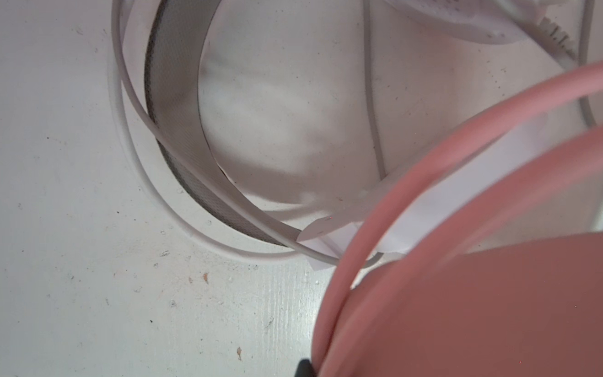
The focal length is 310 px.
<question>Which one's nearer, point x=186, y=292 or point x=514, y=57?
A: point x=514, y=57
B: point x=186, y=292</question>
<answer>A: point x=514, y=57</answer>
<question>Quick check: how far is point x=18, y=314 from point x=279, y=321?
A: 100.1cm
B: 215.6cm
C: 21.5cm
D: 46.4cm</question>
<answer>C: 21.5cm</answer>
<question>What's the z-distance of point x=75, y=0 from the camera?
A: 33.5cm
B: 21.7cm
C: 14.0cm
D: 51.8cm</question>
<answer>B: 21.7cm</answer>
